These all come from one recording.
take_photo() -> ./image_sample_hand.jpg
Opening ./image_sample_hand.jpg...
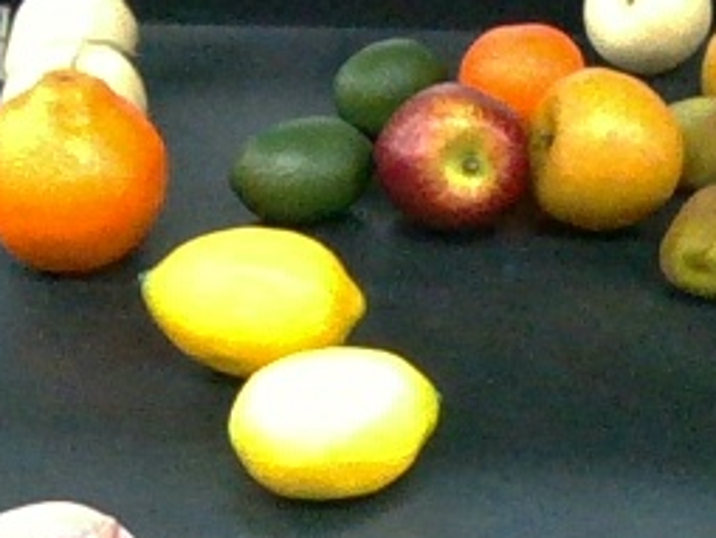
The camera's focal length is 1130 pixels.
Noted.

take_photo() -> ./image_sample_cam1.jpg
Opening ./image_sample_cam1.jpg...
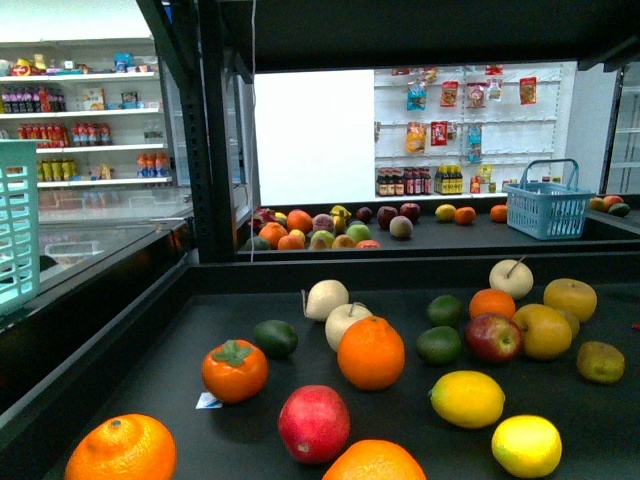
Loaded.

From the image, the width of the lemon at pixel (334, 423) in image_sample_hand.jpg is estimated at 8.6 cm.
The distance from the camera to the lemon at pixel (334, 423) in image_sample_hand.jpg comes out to 43.7 cm.
